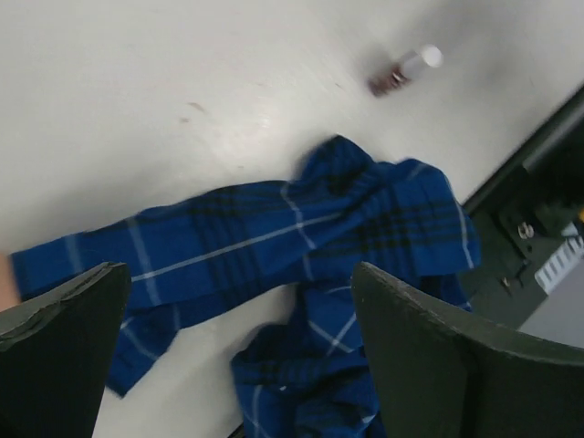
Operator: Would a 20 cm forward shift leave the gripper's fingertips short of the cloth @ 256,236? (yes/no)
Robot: no
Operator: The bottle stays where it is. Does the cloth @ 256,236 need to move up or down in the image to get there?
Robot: up
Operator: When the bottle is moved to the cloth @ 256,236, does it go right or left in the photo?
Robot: left
